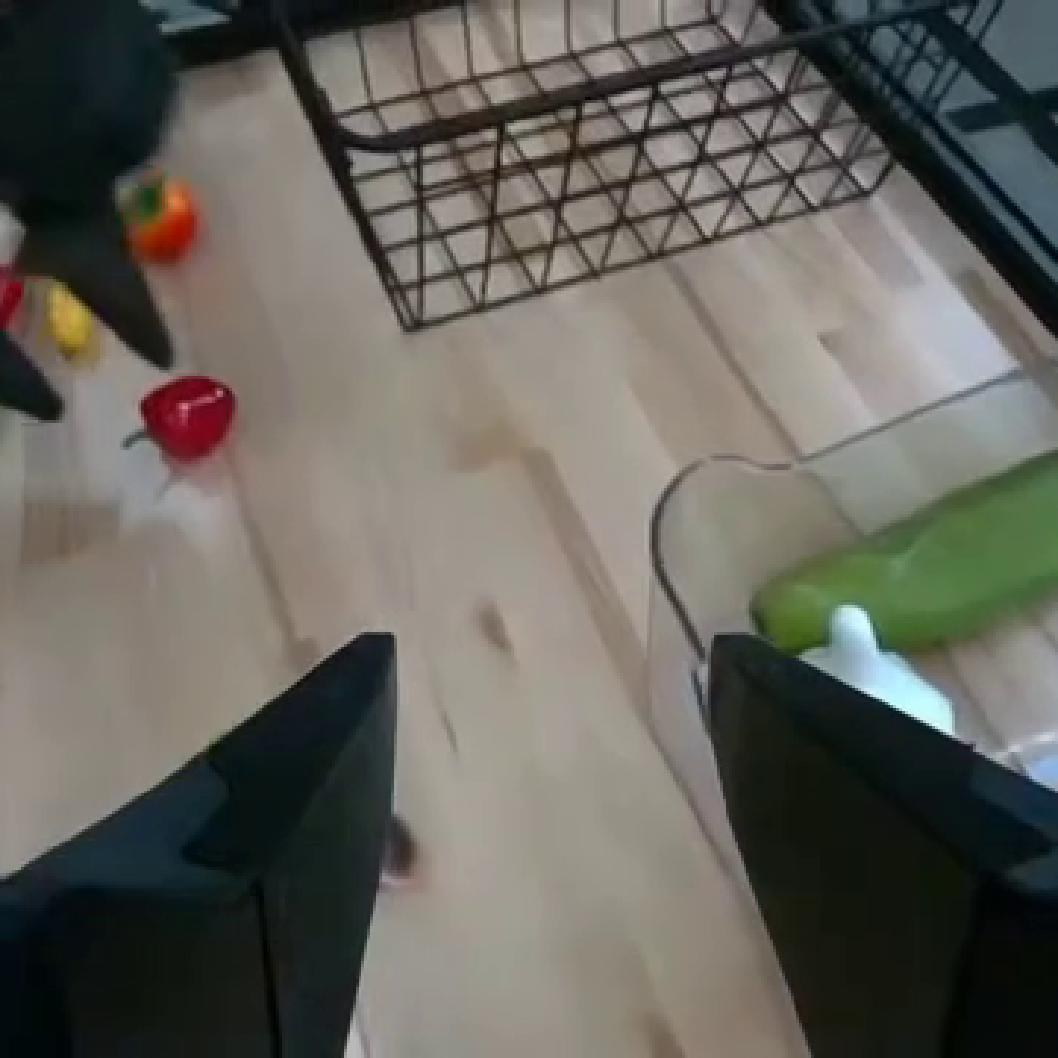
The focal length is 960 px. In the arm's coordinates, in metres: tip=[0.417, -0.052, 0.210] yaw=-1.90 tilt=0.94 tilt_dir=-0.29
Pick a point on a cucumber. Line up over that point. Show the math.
Cucumber: pixel (988, 542)
Spot straight below the gripper: (553, 972)
Error right in the image ~ 0.145 m
Error up in the image ~ 0.121 m
Image right, in the arm's axes = (cos(yaw), sin(yaw)) = (cos(-1.90), sin(-1.90)) = (-0.323, -0.946)
Image up, in the arm's axes = (-sin(yaw), cos(yaw)) = (0.946, -0.323)
Move = error right * image right + error up * image up = 0.145 * (-0.323, -0.946) + 0.121 * (0.946, -0.323) = (0.068, -0.176) m
Goal = tip + move = (0.417, -0.052) + (0.068, -0.176) = (0.485, -0.228) m
Distance to move = sqrt(0.068**2 + (-0.176)**2) = 0.189 m
Lined up already (within 0.02 m)? 0.189 >= 0.02, so no
